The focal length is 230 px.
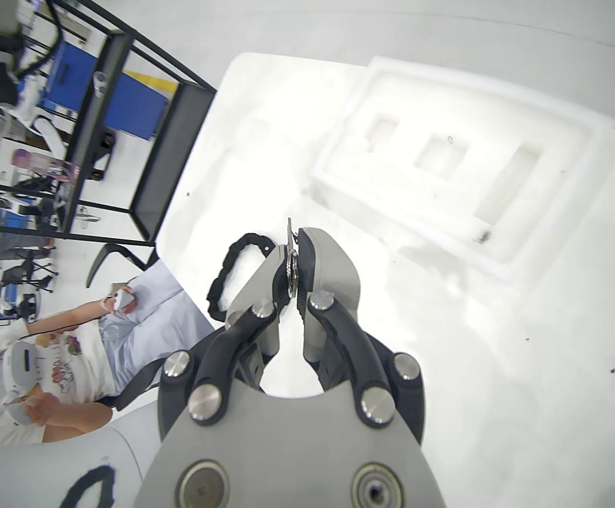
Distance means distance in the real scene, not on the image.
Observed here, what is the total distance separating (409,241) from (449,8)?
1181 millimetres

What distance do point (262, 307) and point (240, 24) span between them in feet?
6.89

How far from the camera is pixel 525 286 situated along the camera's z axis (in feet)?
0.83

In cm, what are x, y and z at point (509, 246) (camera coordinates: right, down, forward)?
(23.1, 0.3, 24.0)

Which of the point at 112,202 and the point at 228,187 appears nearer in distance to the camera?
the point at 228,187

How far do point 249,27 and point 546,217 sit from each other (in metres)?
1.95

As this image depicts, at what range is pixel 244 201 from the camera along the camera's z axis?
505 mm

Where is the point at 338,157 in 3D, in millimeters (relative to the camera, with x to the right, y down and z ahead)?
(58, -136, 358)

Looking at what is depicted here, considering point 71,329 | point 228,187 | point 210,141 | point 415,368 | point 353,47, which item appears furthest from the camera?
point 353,47

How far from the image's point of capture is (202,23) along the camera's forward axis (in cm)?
174.1

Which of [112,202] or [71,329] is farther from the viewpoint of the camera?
[112,202]

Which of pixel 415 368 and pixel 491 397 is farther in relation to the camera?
pixel 491 397

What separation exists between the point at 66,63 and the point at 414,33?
1.91 meters

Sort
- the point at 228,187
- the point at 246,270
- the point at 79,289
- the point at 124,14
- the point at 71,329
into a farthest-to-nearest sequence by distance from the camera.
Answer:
1. the point at 124,14
2. the point at 79,289
3. the point at 71,329
4. the point at 228,187
5. the point at 246,270

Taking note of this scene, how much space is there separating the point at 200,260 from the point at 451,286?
0.52m

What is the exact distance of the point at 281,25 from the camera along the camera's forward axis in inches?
50.92

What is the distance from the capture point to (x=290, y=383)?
15.91 inches

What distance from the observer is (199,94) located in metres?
0.99

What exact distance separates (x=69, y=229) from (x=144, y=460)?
35.33 inches

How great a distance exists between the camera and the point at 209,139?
1.932 feet

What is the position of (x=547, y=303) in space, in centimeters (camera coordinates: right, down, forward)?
(28.5, 6.9, 24.0)

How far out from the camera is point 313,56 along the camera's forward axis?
1.16m

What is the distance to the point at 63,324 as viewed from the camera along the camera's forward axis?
0.72 metres
